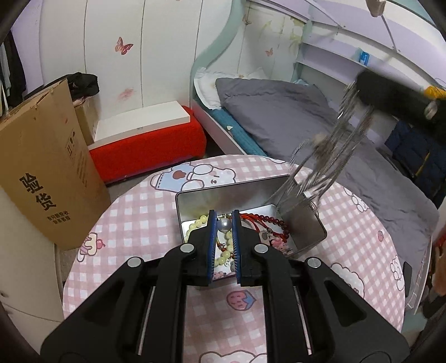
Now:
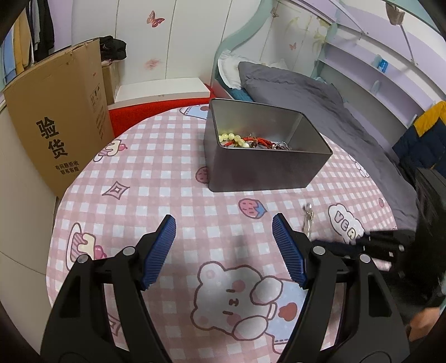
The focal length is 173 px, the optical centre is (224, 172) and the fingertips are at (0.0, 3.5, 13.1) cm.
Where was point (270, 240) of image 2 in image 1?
[260, 325]
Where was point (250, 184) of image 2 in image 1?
[235, 276]
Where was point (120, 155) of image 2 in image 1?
[100, 254]
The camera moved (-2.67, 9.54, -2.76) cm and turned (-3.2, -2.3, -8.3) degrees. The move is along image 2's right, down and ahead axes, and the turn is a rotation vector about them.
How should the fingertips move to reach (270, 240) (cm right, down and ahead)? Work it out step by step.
Match in image 1: (260, 325)
Lens distortion: too large to triangulate
Depth ≈ 16.6 cm
Right of the camera ≈ 4.8 cm
Down from the camera ≈ 7.1 cm
From the fingertips = (right, down, depth) - fingertips = (4.8, 7.1, 16.6) - (0.0, 3.5, 13.1) = (4.8, 3.6, 3.5) cm
Is that point where the fingertips would close? no
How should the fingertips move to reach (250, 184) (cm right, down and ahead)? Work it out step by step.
Match in image 1: (235, 276)
Lens distortion: too large to triangulate
Depth ≈ 19.3 cm
Right of the camera = (x - centre x) × depth / focal length = (250 - 224) × 19.3 / 173 = 2.9 cm
Down from the camera = (y - centre y) × depth / focal length = (184 - 172) × 19.3 / 173 = 1.3 cm
From the fingertips = (right, down, depth) - fingertips = (2.9, 1.3, 19.3) - (0.0, 3.5, 13.1) = (2.9, -2.2, 6.2) cm
Is that point where the fingertips would close? no
